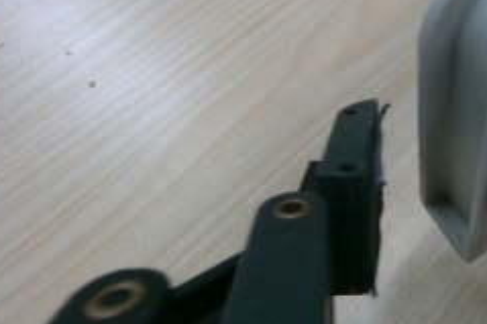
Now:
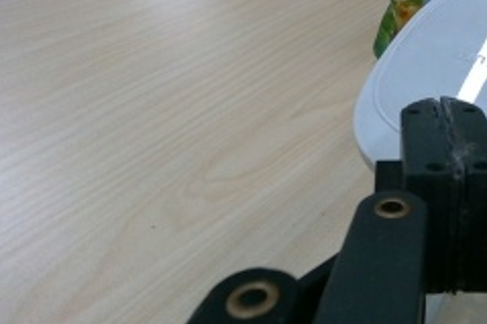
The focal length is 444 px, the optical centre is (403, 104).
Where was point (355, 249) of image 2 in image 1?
on the gripper
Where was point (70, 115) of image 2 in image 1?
out of view
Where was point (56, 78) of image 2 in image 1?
out of view
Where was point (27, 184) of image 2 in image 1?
out of view
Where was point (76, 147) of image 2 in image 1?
out of view
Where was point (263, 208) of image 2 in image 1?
out of view
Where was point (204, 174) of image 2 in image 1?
out of view
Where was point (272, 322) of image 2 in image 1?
on the gripper
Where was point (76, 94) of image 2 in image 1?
out of view
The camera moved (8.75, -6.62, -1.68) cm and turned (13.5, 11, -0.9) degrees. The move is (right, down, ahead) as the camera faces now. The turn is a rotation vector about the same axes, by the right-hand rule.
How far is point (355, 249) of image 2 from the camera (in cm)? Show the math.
Match in image 1: it moves with the camera, so can't triangulate
Estimated depth ~ 6.2 cm
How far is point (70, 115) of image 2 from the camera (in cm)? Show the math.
Match in image 1: out of view, so can't triangulate
Estimated depth ~ 28.9 cm
